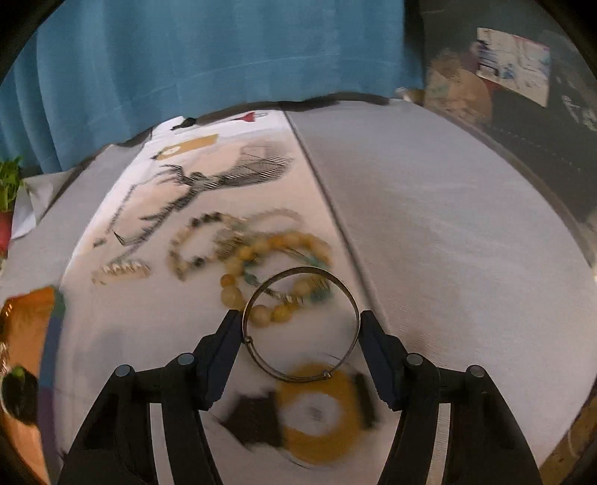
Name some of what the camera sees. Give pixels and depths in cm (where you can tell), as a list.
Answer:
- thin metal bangle (301, 325)
- grey-clothed table (429, 224): 17.5 cm

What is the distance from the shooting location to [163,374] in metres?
0.058

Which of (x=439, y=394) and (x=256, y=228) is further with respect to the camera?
(x=256, y=228)

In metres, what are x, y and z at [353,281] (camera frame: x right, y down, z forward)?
(0.035, 0.019, 0.145)

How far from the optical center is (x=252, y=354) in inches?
4.62

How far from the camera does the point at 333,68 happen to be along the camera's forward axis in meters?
0.336

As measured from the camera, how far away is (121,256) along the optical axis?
174 mm

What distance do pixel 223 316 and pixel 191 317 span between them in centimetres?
2.3

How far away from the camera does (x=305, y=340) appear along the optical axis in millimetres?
123

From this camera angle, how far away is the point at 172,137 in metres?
0.383

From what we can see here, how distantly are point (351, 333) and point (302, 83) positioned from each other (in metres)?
0.425

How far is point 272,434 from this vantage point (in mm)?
89

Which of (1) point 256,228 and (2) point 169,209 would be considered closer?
(1) point 256,228

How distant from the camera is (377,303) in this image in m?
0.134

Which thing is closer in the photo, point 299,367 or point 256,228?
point 299,367

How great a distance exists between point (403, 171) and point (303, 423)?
256 millimetres

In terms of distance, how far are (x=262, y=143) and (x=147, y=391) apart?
0.316m

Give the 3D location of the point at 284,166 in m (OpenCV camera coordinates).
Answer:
(-0.017, -0.096, 0.246)
